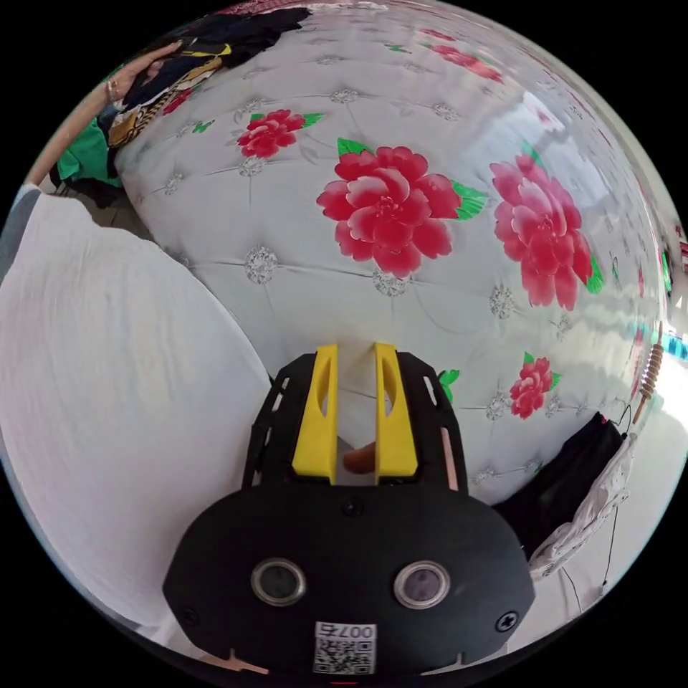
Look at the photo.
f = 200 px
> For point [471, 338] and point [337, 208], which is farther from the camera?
Point [471, 338].
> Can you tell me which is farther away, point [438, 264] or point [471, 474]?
Point [471, 474].
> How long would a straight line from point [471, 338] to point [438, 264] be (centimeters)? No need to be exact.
9 cm.
